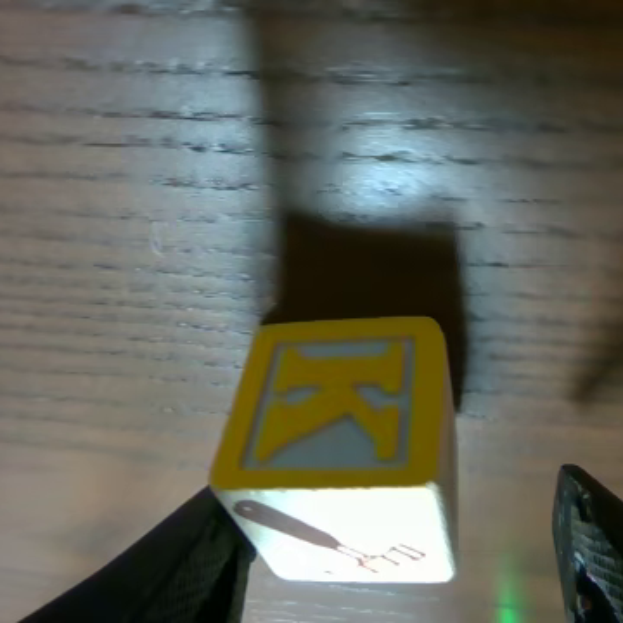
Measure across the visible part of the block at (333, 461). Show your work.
Real size ≈ 3.9 cm
Edge pixels: (333, 321), (333, 580)
Size in the image = 580 − 321 = 259 px
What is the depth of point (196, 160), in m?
0.071
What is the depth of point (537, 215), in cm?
7.4
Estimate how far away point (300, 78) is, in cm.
6.3
